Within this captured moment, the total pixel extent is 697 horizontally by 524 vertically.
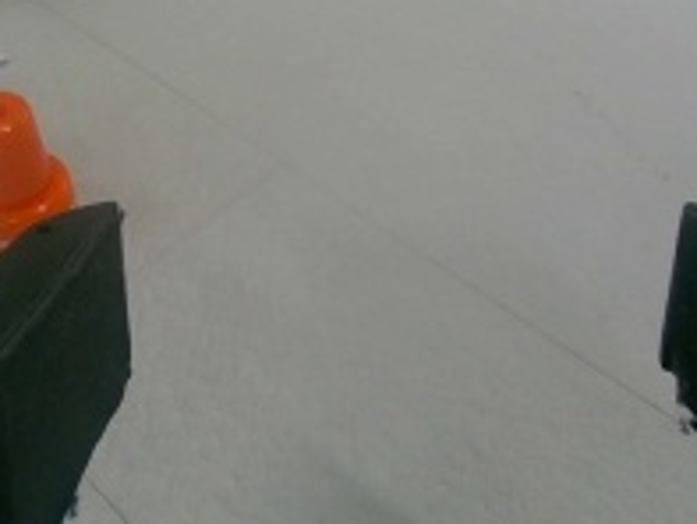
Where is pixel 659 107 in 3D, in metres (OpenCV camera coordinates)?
(0.097, -0.048, 0.239)

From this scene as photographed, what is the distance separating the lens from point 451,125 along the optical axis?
228 mm

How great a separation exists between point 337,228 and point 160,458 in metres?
0.073

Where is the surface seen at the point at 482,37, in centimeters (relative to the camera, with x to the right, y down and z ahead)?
(4.5, -7.6, 25.7)

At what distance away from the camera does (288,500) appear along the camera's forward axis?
154 millimetres

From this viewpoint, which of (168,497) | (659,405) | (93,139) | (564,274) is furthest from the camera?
(93,139)

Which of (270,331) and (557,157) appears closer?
(270,331)

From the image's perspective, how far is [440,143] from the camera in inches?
8.75

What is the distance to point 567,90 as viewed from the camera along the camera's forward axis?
0.241 m

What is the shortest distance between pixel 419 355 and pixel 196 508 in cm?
5.9

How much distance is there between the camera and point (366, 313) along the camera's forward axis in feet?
0.602

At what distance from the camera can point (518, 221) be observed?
205mm

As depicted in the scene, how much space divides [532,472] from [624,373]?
0.115 feet

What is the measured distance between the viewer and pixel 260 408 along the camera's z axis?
167mm

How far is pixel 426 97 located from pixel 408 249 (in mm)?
61

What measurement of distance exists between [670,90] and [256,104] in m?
0.132

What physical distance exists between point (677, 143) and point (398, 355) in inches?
4.55

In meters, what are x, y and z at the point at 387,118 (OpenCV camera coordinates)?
(0.011, -0.043, 0.228)

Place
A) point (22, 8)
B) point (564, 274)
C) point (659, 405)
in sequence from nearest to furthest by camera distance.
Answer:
point (659, 405)
point (564, 274)
point (22, 8)

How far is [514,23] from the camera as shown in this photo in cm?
26.3

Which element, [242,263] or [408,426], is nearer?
[408,426]

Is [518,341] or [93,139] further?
[93,139]

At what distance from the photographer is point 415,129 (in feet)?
0.742
